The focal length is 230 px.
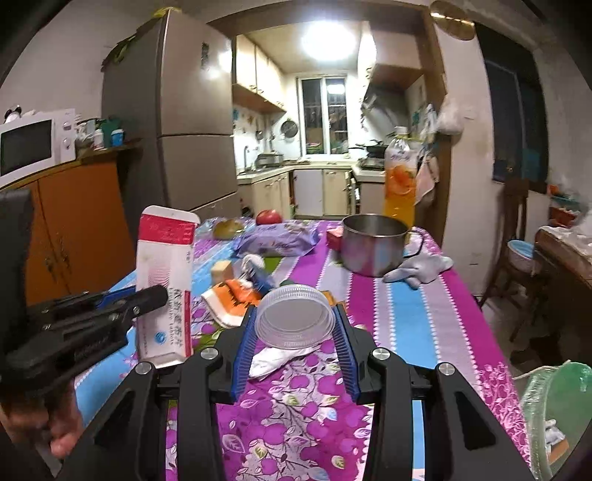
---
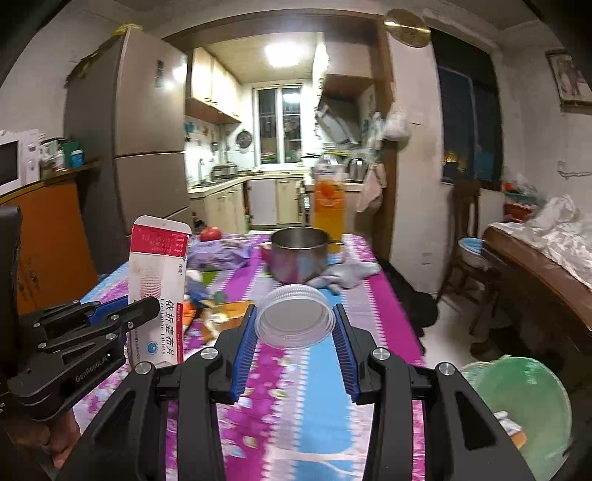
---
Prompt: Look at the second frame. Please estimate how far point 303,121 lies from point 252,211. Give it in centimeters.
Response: 165.0 cm

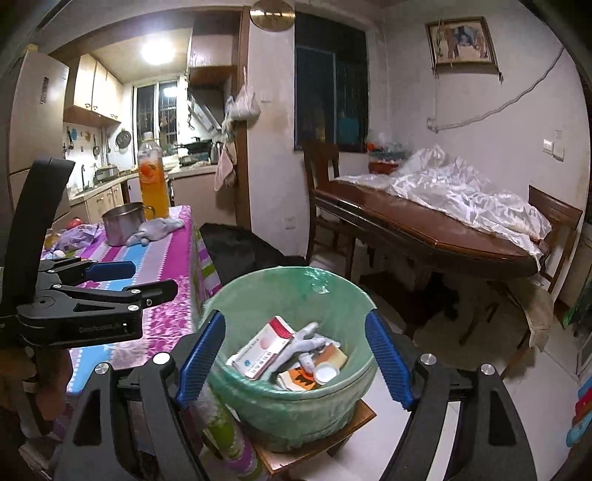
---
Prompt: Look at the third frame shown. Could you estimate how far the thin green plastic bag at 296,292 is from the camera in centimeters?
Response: 41.1 cm

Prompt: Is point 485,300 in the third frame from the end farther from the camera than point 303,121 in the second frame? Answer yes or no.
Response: No

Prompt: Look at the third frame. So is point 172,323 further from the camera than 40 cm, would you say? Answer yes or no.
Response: No

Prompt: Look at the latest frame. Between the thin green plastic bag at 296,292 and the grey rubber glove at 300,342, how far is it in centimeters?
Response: 9.2 cm

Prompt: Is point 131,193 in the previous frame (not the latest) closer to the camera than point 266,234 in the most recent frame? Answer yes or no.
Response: Yes

